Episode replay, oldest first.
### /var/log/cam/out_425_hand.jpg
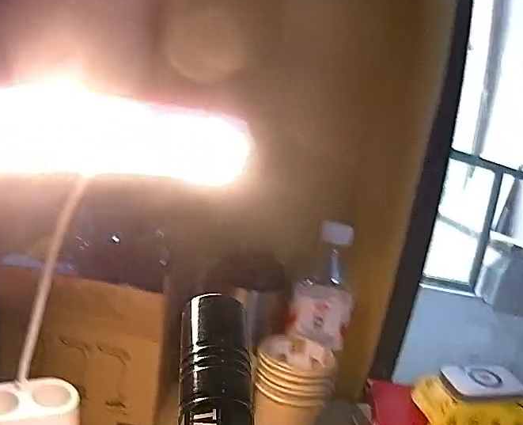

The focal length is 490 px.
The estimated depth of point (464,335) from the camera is 2.16 m.
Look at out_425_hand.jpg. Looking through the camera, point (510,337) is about 2.14 m away.
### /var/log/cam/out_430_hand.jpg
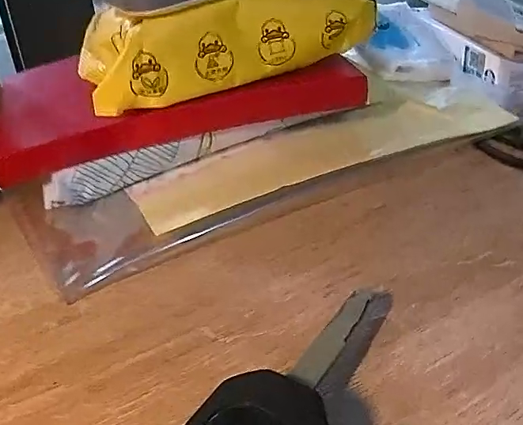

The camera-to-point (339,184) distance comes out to 0.22 m.
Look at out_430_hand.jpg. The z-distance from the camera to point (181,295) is 0.17 m.
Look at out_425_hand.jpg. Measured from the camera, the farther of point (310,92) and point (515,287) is point (515,287).
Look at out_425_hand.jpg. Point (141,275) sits 0.39 m from the camera.
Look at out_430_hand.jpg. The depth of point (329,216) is 0.20 m.
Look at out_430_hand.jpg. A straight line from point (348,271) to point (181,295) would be 0.06 m long.
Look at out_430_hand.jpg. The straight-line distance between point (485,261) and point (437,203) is 0.04 m.
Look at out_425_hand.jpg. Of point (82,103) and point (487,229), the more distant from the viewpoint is point (487,229).
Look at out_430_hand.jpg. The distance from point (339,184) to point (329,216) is 0.02 m.
